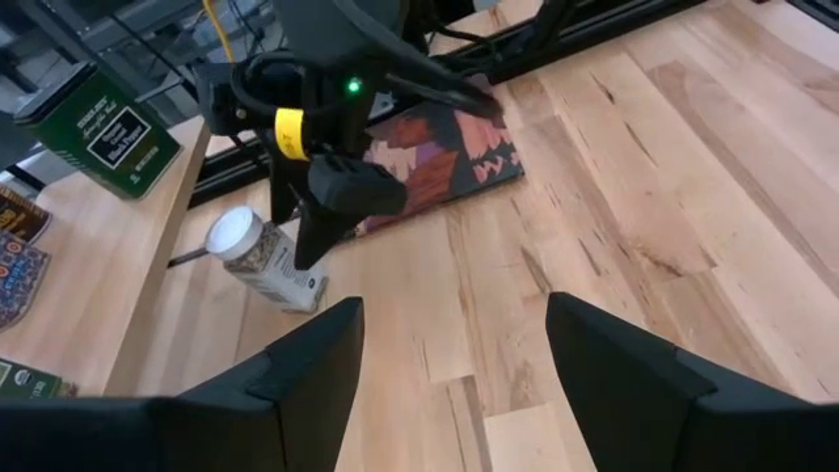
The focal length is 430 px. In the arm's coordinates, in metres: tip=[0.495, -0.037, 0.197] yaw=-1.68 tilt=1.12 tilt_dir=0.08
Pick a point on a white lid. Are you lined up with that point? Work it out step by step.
White lid: pixel (234, 234)
Going straight down, the gripper lands: below the image
Offset right in the image ≈ -0.191 m
Offset up in the image ≈ 0.157 m
Image right, in the arm's axes = (cos(yaw), sin(yaw)) = (cos(-1.68), sin(-1.68)) = (-0.109, -0.994)
Image up, in the arm's axes = (-sin(yaw), cos(yaw)) = (0.994, -0.109)
Move = offset right × image right + offset up × image up = -0.191 × (-0.109, -0.994) + 0.157 × (0.994, -0.109) = (0.177, 0.173) m
Goal = tip + move = (0.495, -0.037) + (0.177, 0.173) = (0.672, 0.136) m
Distance to move = √(0.177² + 0.173²) = 0.248 m
Lined up (within 0.02 m)? 0.248 ≥ 0.02, so no
